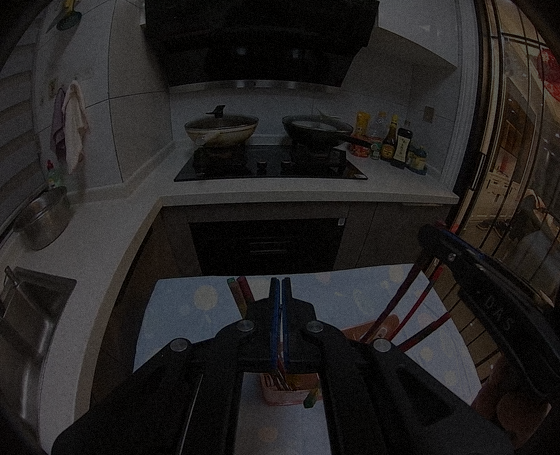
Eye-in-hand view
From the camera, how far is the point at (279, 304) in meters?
0.10
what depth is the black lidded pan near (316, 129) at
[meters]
0.78
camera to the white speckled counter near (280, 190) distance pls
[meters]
0.69
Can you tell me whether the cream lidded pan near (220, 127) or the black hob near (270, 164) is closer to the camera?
cream lidded pan
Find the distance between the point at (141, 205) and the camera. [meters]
0.58
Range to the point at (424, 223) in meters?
0.89
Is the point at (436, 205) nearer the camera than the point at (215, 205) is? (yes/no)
no
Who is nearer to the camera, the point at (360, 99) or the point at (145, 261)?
point at (145, 261)
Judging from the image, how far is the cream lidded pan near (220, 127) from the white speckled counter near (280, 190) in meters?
0.35
